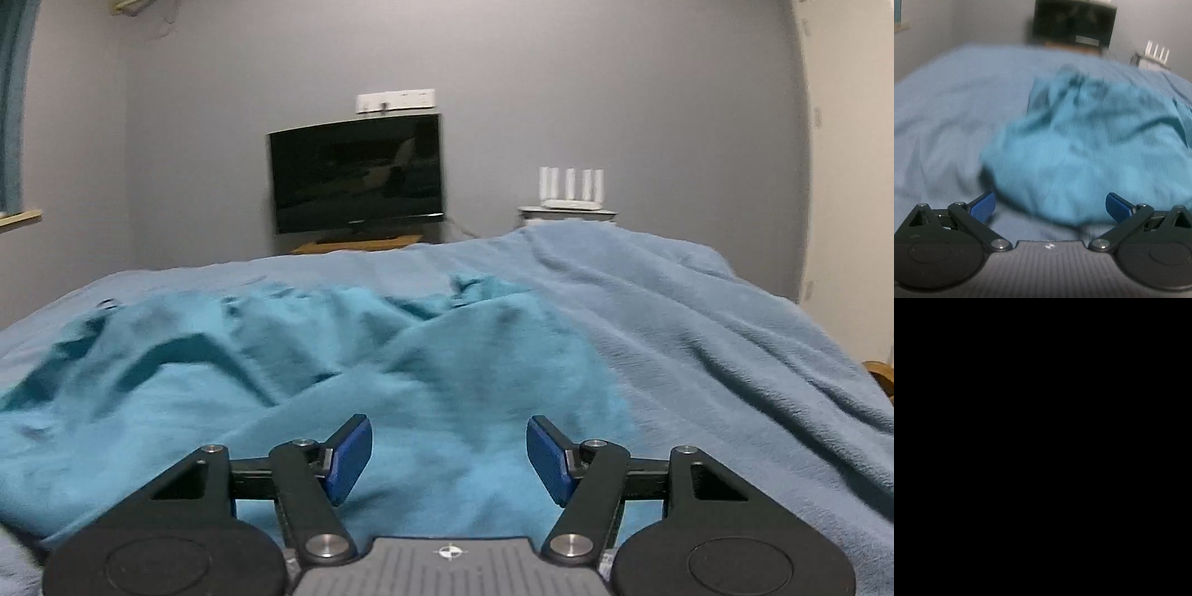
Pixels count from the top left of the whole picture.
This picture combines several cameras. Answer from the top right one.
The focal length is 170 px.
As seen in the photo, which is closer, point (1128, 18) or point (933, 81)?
point (933, 81)

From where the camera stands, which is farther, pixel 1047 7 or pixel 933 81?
pixel 1047 7

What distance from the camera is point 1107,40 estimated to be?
148.2 cm

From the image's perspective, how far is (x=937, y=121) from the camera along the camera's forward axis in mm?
309

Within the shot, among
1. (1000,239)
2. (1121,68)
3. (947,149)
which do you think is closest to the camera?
(1000,239)

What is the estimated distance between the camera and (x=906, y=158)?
0.233 m

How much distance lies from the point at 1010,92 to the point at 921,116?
0.231 m

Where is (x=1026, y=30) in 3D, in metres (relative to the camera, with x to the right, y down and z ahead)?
(-0.209, -1.404, 1.685)

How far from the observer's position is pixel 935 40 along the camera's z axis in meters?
1.503

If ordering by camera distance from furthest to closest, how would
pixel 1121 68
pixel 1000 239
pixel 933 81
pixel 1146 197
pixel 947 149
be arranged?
1. pixel 1121 68
2. pixel 933 81
3. pixel 947 149
4. pixel 1146 197
5. pixel 1000 239

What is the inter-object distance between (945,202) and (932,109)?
0.263m

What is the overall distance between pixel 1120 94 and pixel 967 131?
29.2 cm

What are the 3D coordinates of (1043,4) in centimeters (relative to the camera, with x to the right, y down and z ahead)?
(-0.5, -151.4, 133.3)

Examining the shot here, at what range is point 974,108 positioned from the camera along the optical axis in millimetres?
355

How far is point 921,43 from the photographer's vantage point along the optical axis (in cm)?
131.3

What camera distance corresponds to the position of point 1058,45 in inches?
63.94

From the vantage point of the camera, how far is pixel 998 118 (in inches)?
13.02

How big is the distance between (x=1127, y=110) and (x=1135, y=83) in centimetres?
44.5

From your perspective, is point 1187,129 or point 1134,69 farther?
point 1134,69

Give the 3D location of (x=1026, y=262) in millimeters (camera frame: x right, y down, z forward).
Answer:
(-6, 39, 50)

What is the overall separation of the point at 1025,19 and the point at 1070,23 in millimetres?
550

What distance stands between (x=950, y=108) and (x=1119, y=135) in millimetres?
361

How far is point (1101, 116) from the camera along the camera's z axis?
29.1 centimetres
